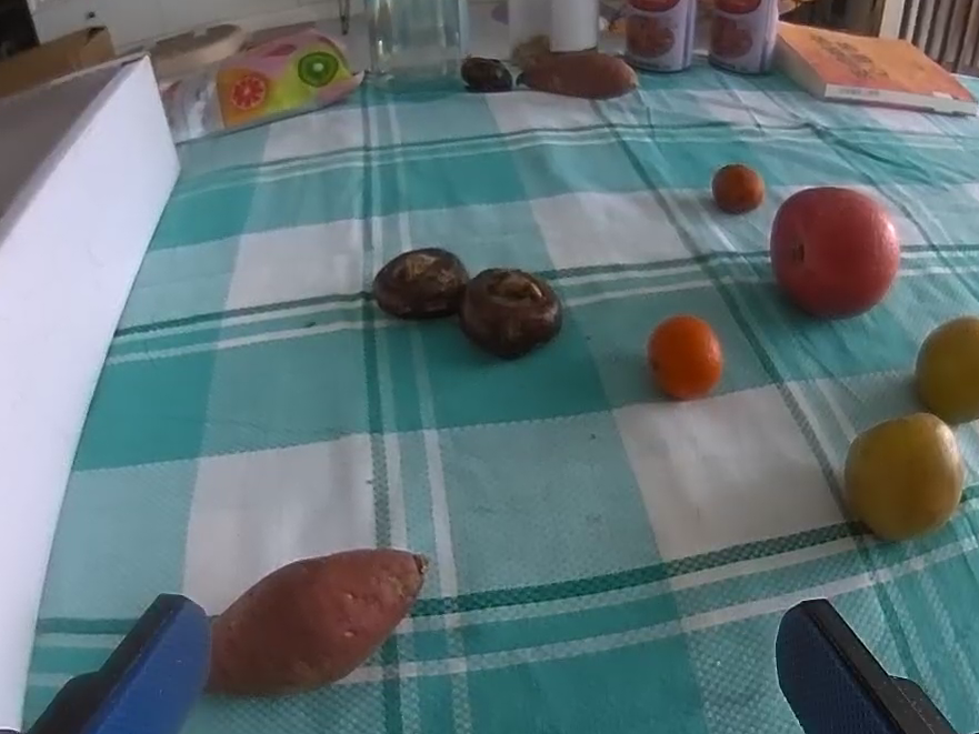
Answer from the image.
Input: Point to the red apple, then give the depth in mm.
Output: (835, 250), 288mm
Input: What's the depth to the teal checked tablecloth located at (499, 727)?
Output: about 199mm
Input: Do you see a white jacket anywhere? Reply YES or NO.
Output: NO
Input: Locate a small mandarin and estimate the distance from the camera (mm).
Output: (685, 358), 275mm
Input: How far from the camera would you say the book is?
Output: about 540mm
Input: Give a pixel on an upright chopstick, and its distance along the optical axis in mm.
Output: upright chopstick not visible
